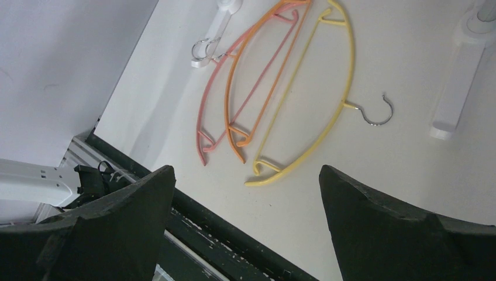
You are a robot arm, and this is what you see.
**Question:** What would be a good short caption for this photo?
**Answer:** Colourful hangers below a robot gripper

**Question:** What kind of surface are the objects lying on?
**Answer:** They are lying on a plain, smooth, off-white surface.

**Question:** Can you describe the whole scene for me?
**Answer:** Three plastic clothes hangers, one pink, one orange and one yellow, lie side by side on a plain off-white surface, with white tubular parts nearby. Two dark gripper fingers reach in from the bottom of the view. A grey panel and some dark rails are visible on the left.

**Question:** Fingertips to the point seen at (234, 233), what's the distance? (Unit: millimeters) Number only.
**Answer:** 382

